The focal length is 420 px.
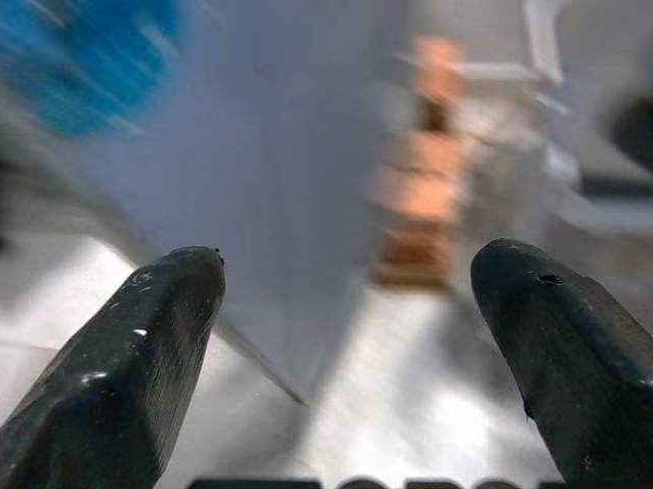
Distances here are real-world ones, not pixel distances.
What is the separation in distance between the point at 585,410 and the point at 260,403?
79.7cm

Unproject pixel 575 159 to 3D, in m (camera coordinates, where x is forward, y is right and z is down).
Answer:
(0.461, 0.276, -0.094)

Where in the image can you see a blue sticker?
[95,59]

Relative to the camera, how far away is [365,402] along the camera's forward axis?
755mm

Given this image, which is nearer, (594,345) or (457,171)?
(594,345)

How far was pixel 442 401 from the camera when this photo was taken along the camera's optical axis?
0.736 meters

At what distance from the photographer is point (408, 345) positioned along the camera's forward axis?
798mm

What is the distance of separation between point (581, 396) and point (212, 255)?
7.9 cm

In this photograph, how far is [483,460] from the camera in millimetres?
673

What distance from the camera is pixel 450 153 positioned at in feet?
2.736

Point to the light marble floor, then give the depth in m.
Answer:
(388,409), 0.742 m

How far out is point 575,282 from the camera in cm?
7.3

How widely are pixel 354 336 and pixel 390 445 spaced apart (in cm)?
20.2

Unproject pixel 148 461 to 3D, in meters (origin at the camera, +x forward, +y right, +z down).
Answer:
(0.067, -0.029, 0.035)

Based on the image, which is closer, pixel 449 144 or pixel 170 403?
pixel 170 403

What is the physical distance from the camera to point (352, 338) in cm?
82.1

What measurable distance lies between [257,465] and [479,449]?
38.2cm

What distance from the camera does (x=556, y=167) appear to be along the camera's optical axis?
18.40 inches

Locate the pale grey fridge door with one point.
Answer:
(275, 171)
